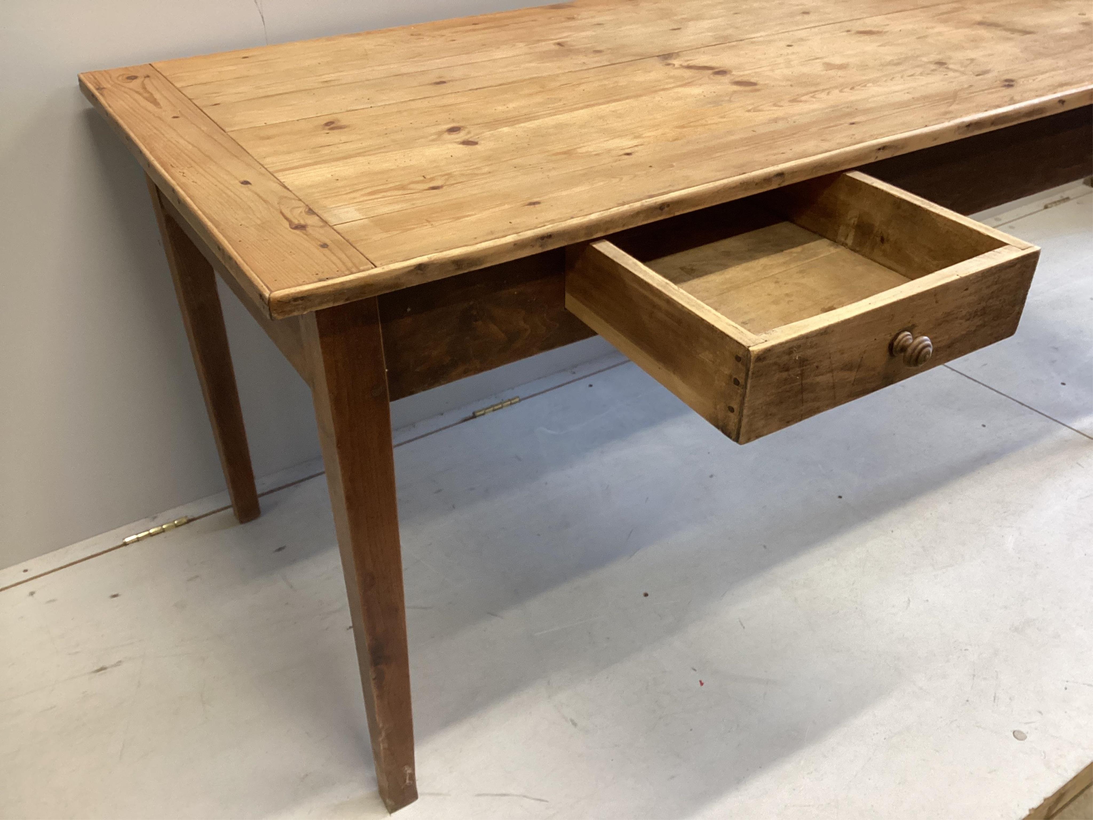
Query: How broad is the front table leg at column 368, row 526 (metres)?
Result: 0.08
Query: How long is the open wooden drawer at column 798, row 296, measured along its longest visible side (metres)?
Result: 0.65
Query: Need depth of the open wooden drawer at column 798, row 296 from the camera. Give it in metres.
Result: 2.20
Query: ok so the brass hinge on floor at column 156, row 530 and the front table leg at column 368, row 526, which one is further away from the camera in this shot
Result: brass hinge on floor
